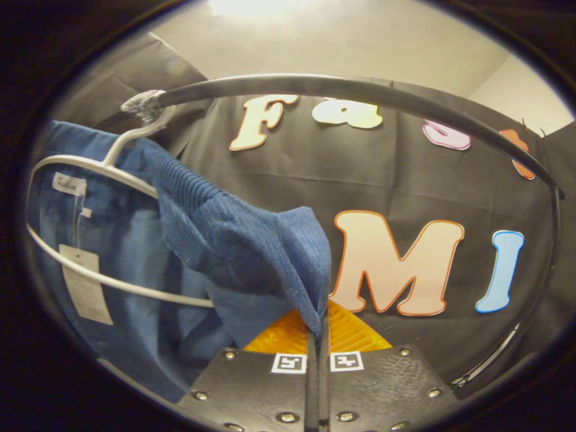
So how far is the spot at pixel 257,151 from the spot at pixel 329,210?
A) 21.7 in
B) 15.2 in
B
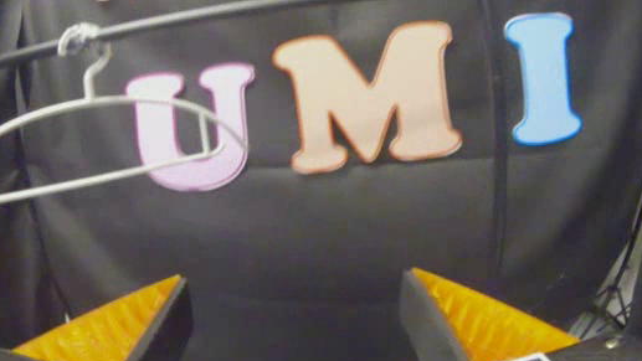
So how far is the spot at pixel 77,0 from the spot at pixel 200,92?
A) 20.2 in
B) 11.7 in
A
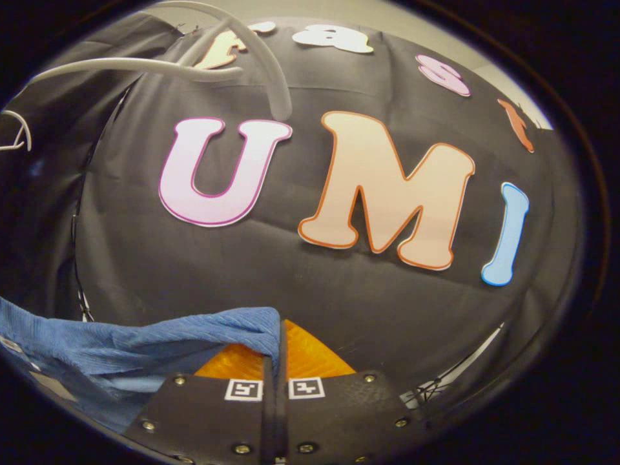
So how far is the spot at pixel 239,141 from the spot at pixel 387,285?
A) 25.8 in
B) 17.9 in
B
